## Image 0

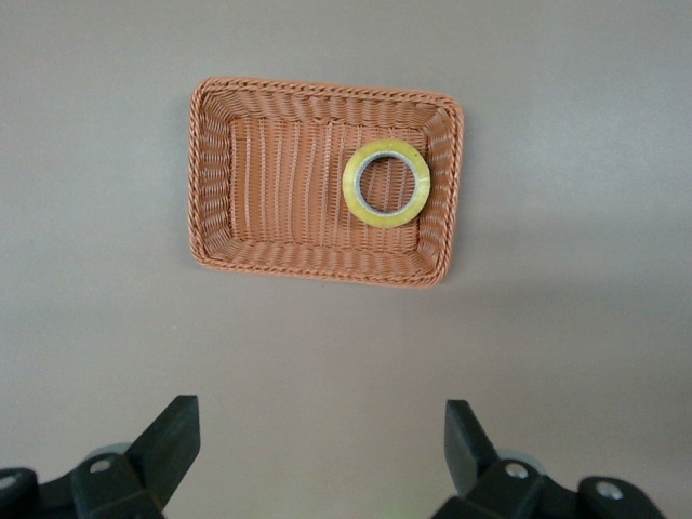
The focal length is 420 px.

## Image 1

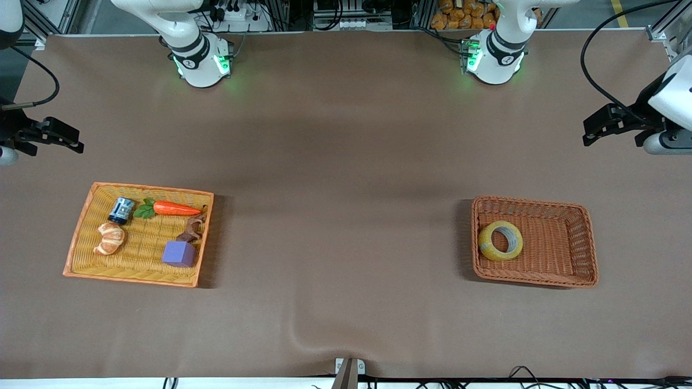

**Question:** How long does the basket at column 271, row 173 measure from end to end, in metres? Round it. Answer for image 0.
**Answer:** 0.34 metres

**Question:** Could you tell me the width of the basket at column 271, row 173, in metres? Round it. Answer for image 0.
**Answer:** 0.24 metres

